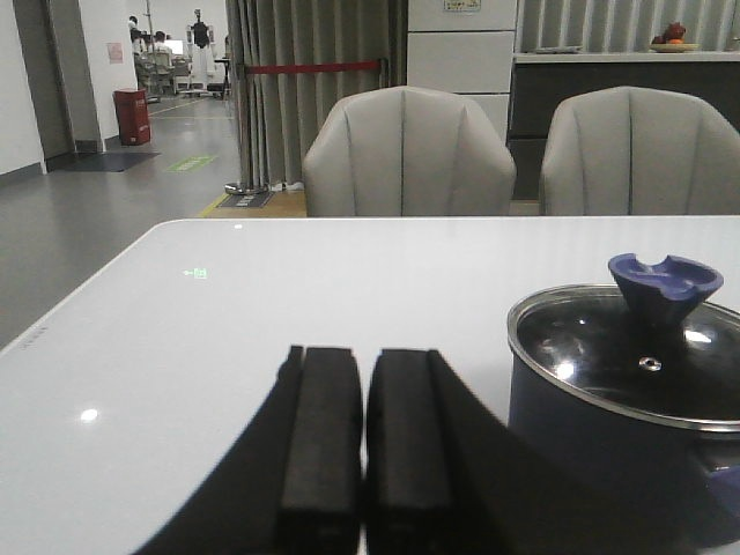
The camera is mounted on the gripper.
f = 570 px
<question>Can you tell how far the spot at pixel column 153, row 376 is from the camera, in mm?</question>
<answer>The camera is separated from the spot at pixel column 153, row 376 by 480 mm.</answer>
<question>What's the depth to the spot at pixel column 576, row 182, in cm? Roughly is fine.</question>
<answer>The camera sees the spot at pixel column 576, row 182 at a depth of 125 cm.</answer>
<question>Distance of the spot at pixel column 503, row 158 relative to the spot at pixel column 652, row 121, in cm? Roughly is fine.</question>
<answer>The spot at pixel column 652, row 121 and the spot at pixel column 503, row 158 are 36 cm apart.</answer>
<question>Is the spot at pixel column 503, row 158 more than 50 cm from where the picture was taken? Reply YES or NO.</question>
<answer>YES</answer>
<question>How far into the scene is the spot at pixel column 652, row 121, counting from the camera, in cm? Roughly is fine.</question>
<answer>The spot at pixel column 652, row 121 lies at roughly 128 cm from the camera.</answer>
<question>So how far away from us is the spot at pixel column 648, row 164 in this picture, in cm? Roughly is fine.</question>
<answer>The distance between the lens and the spot at pixel column 648, row 164 is 129 cm.</answer>
